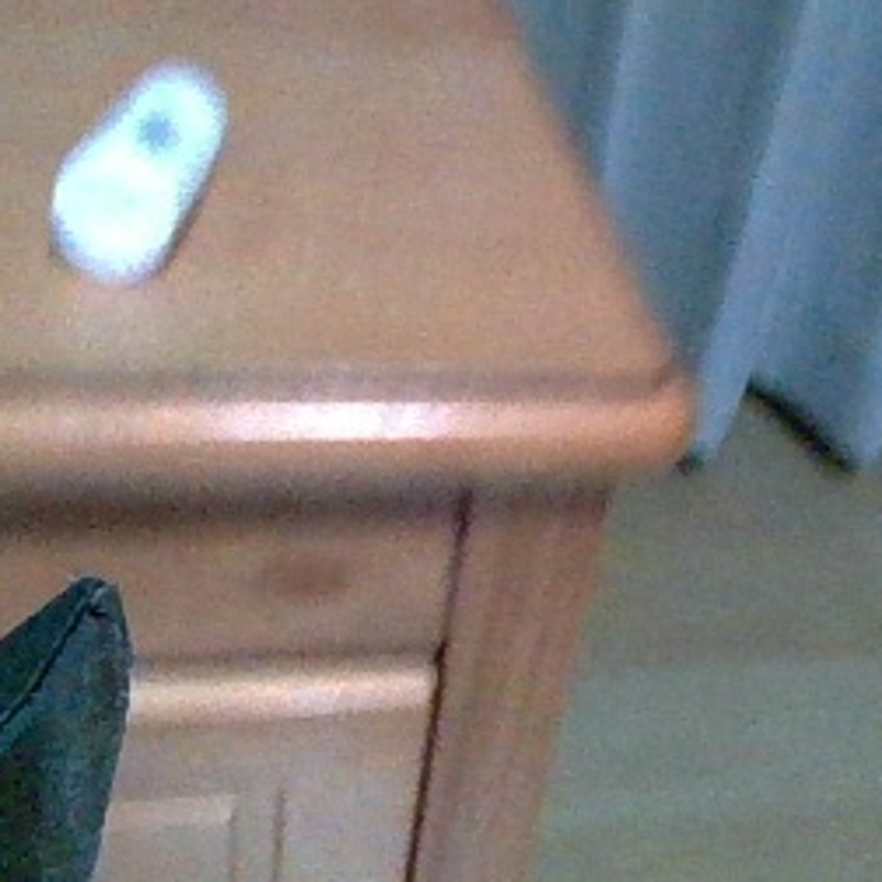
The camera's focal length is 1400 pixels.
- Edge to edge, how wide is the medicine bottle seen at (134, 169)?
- 30 millimetres
